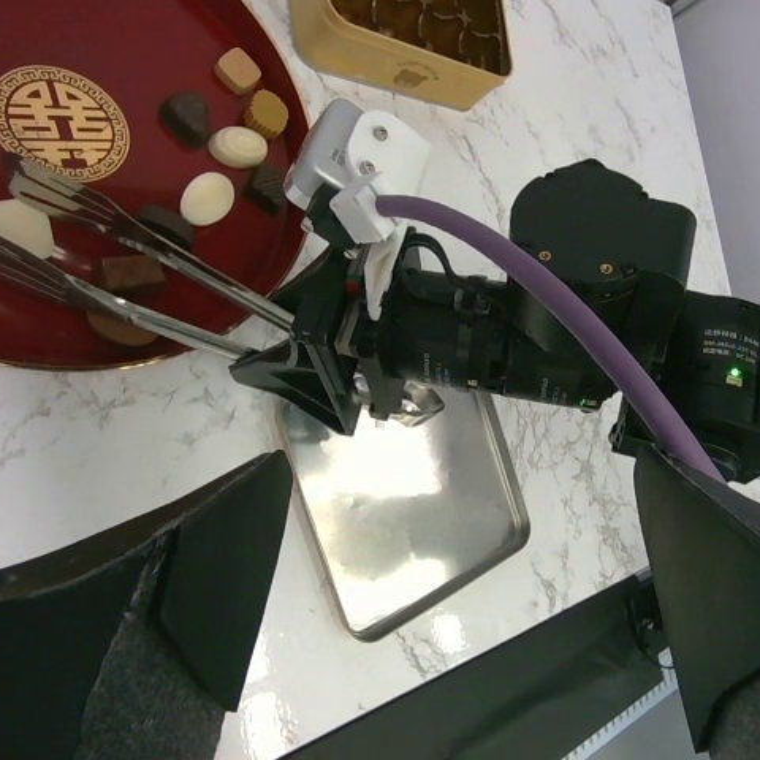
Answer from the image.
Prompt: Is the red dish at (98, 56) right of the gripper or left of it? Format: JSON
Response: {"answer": "left"}

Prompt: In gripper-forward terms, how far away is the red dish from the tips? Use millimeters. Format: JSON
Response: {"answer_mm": 317}

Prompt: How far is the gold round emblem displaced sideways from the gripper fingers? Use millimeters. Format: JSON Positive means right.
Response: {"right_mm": -238}

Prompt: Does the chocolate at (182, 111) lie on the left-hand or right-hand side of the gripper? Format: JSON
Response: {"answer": "left"}

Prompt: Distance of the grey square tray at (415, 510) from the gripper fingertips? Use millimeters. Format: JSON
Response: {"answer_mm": 338}

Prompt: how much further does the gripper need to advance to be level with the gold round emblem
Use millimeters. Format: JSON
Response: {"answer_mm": 267}

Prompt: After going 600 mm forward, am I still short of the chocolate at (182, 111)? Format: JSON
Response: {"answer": false}

